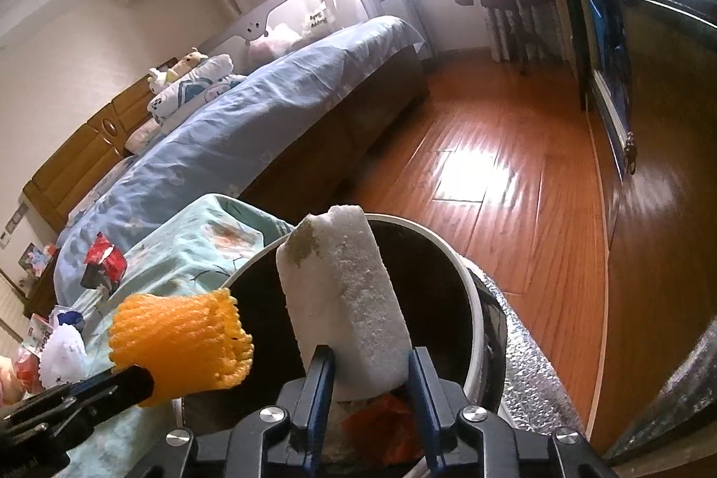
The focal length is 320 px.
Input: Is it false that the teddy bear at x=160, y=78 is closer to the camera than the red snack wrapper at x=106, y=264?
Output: yes
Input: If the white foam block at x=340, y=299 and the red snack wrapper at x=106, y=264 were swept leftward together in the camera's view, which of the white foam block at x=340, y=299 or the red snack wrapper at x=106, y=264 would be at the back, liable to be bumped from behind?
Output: the white foam block
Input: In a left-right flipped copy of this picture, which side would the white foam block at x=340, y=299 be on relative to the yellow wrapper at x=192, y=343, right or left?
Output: left
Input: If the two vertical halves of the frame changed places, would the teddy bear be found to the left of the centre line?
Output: no
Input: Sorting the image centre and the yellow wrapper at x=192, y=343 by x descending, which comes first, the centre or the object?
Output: the centre
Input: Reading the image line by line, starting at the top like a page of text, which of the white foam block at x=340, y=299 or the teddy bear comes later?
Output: the white foam block
